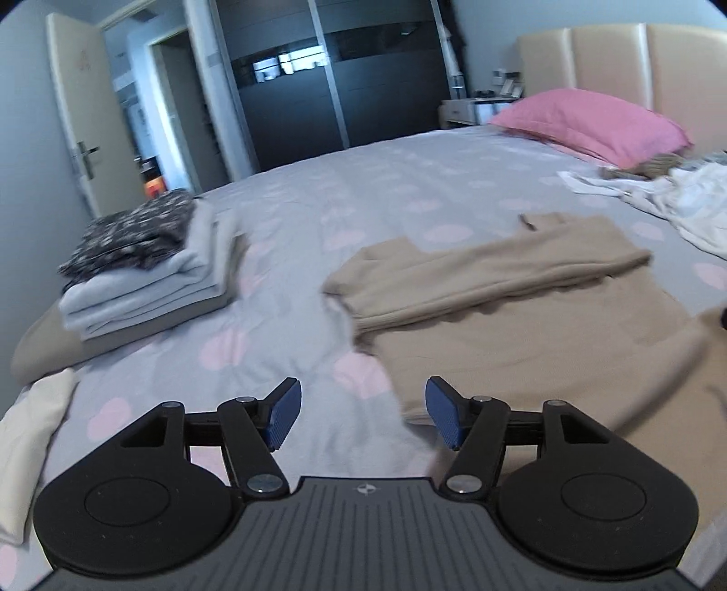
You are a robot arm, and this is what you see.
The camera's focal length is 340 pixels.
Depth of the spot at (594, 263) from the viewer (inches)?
~12.7 in
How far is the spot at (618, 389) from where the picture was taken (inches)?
~7.5 in
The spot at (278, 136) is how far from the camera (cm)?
~219.6 cm
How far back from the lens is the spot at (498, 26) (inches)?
~59.0 in
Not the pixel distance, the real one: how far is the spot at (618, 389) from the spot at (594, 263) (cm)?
~18.8 cm
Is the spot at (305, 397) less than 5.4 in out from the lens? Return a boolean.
False
